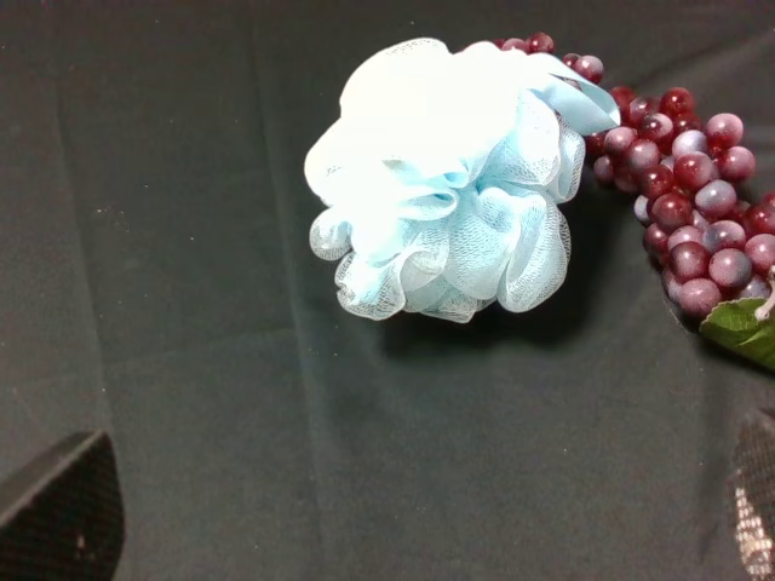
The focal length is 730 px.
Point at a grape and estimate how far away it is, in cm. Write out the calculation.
Position in the image: (690, 182)
Edges: (683, 155), (704, 185)
Apparent size = √((704 − 683)² + (185 − 155)²) = 37 px
Real size ≈ 1.8 cm
Depth = focal length × real size / apparent size = 730 × 1.8 / 37 = 35.5 cm
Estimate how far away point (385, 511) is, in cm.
34.2
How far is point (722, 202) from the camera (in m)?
0.368
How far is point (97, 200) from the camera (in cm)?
44.3
